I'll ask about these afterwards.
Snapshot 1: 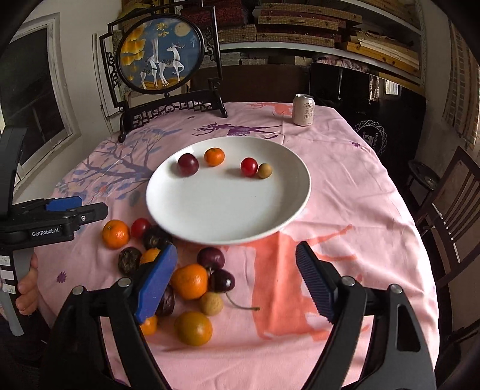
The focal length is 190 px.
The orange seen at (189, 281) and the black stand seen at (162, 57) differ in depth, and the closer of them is the orange.
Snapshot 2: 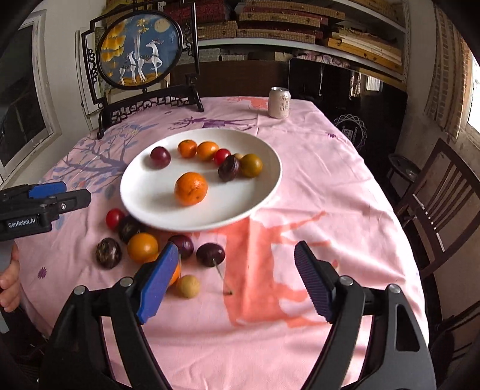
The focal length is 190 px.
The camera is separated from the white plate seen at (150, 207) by 24.7 centimeters.
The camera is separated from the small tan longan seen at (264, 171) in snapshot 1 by 29.9 centimeters.
